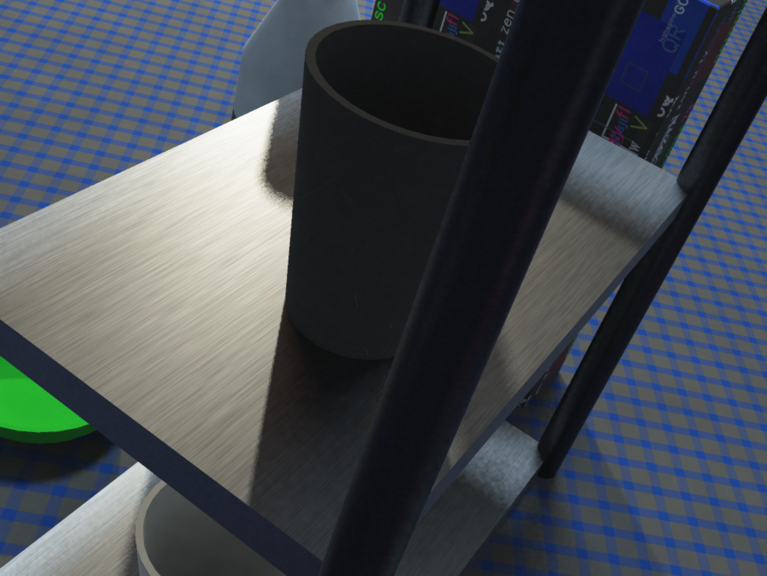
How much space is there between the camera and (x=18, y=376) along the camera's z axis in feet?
1.86

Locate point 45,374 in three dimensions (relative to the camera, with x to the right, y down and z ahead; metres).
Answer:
(-0.106, 0.027, 0.301)

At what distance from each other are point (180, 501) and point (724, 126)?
0.31 m

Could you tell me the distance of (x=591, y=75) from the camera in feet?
0.51

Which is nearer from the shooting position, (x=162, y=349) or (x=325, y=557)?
(x=325, y=557)

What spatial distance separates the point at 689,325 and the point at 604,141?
33.1 cm

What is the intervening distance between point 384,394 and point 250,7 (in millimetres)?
887

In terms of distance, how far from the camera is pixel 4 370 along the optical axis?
0.57 m

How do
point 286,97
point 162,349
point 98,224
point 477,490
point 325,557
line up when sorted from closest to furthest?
point 325,557, point 162,349, point 98,224, point 286,97, point 477,490

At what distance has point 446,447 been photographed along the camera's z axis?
215mm

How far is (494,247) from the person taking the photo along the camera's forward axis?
17.6 centimetres

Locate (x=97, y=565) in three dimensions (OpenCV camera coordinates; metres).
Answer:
(-0.141, 0.136, 0.473)

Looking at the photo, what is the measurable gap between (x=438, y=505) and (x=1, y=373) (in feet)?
0.88

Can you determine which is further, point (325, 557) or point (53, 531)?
point (53, 531)

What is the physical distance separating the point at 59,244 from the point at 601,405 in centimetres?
44.6

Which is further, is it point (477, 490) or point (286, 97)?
point (477, 490)

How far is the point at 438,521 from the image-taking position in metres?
0.55

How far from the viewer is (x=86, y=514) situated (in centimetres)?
49.3

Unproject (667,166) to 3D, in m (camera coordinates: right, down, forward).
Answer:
(0.290, -0.124, 0.981)

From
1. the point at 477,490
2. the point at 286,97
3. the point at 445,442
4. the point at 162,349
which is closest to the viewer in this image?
the point at 445,442

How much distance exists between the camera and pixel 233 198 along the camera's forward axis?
380 mm

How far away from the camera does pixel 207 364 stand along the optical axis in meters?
0.31

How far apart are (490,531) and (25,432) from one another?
26.1cm
